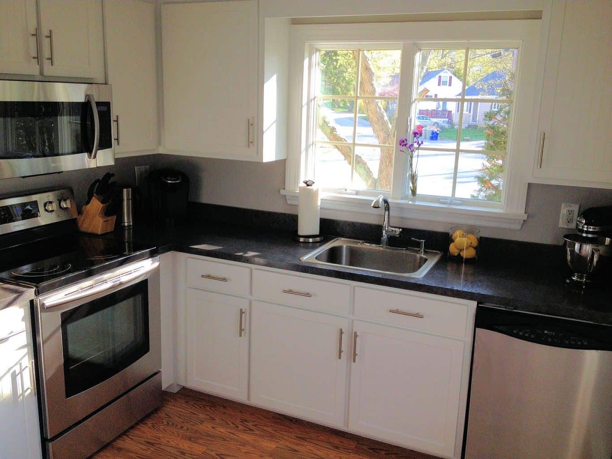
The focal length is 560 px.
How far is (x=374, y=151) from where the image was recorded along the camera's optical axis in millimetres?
3021

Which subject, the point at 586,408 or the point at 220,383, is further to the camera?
the point at 220,383

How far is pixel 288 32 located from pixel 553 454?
7.70 feet

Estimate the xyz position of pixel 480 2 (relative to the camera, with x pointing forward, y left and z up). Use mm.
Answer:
(2402, -745, 971)

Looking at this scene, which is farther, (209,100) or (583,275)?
(209,100)

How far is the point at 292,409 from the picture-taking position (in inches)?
108

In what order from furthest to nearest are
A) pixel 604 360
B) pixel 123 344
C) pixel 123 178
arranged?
pixel 123 178
pixel 123 344
pixel 604 360

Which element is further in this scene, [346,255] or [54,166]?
[346,255]

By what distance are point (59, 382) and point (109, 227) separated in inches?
36.5

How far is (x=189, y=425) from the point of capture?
9.05 ft

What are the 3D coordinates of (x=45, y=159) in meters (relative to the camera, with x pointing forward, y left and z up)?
(2.37, 1.10, 0.30)

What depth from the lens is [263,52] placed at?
9.14 feet

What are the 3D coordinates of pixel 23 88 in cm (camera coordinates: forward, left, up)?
(222, 112, 56)

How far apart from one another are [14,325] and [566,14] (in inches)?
95.5

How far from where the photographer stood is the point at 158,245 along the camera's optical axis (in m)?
2.73

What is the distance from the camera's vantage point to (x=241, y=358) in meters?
2.81

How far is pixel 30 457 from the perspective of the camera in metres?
2.19

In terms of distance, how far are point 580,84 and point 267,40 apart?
144cm

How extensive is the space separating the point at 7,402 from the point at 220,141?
1564 mm

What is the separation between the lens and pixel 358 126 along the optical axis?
3035 millimetres

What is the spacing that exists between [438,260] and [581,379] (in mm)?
813

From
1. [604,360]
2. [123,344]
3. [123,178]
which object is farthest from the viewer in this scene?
[123,178]

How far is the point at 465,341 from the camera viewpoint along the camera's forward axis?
2332 millimetres
